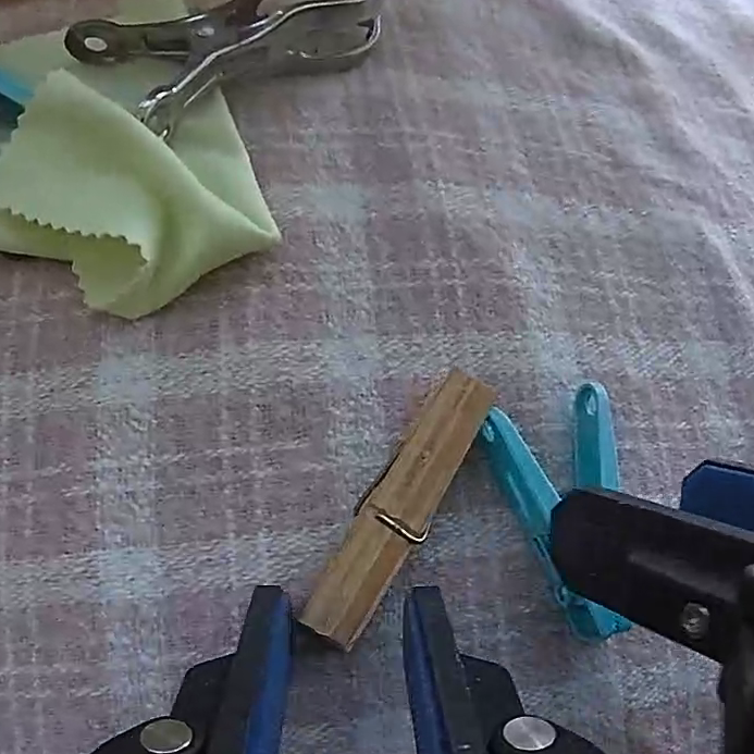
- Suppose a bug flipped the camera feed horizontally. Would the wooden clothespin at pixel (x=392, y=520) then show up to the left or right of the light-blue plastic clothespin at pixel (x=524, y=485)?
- right
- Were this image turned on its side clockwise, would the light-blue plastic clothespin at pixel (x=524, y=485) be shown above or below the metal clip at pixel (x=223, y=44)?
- below
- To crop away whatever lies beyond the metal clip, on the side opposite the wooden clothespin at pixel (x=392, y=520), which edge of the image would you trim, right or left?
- left
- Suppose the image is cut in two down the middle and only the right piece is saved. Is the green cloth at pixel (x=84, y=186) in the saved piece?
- no
